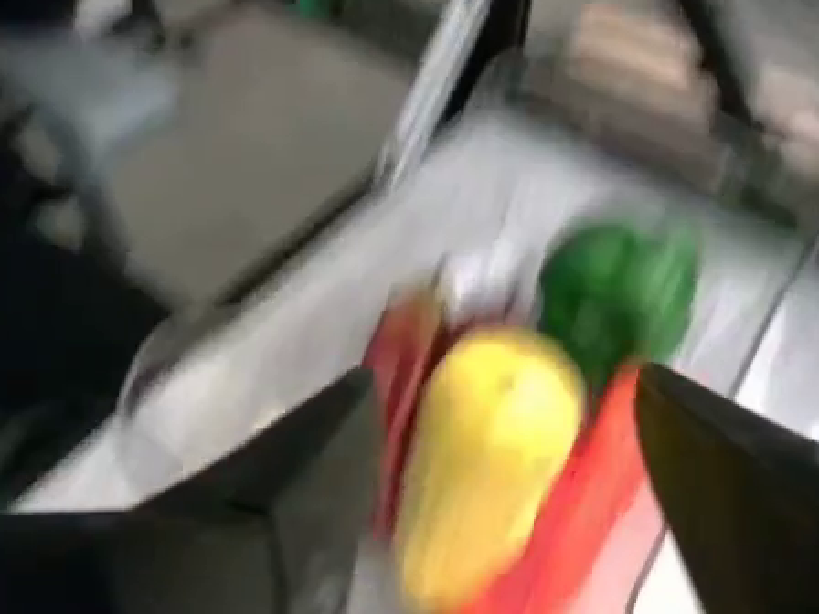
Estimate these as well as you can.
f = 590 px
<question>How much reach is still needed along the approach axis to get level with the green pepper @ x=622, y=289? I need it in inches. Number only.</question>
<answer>5.7</answer>
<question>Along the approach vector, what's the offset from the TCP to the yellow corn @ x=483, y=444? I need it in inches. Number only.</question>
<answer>2.6</answer>
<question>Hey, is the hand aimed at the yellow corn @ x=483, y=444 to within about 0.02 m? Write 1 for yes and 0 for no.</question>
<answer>0</answer>
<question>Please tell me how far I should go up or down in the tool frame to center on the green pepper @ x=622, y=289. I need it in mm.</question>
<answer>down by 32</answer>
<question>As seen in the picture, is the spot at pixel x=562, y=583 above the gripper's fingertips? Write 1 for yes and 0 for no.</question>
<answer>0</answer>
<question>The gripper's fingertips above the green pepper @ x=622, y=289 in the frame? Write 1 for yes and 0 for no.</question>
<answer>0</answer>
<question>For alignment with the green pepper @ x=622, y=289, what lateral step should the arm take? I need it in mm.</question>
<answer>right by 63</answer>
